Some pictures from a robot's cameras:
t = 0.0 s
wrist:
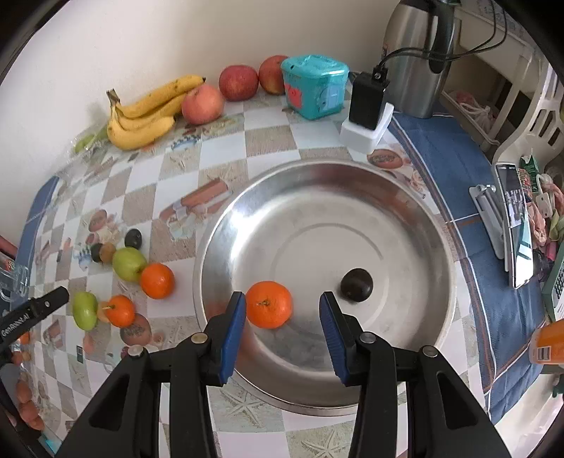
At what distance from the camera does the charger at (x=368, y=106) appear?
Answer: 0.199 meters, roughly.
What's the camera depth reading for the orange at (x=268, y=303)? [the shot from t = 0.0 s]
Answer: Estimated at 0.159 meters.
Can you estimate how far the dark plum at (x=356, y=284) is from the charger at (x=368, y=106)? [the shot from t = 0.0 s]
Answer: The distance is about 0.198 meters.
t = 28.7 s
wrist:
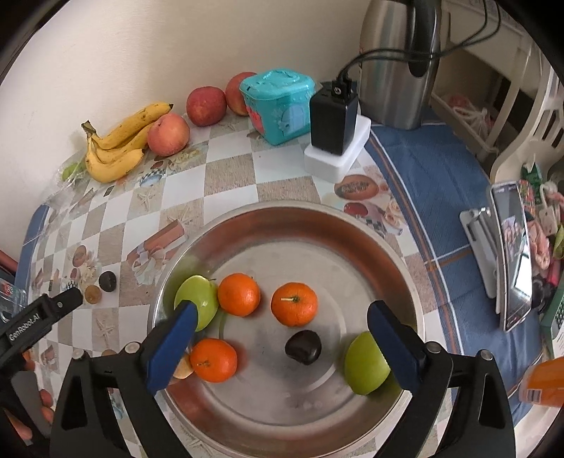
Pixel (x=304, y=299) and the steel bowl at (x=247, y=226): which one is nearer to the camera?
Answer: Pixel (x=304, y=299) is nearer the lens.
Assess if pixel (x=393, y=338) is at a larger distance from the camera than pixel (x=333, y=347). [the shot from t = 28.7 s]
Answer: No
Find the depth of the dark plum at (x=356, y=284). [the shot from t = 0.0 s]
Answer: 0.169 meters.
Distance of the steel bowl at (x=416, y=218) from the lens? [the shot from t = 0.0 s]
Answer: 0.185 meters, roughly.
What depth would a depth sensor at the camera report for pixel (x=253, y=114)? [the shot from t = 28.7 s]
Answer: Maybe 0.247 meters.
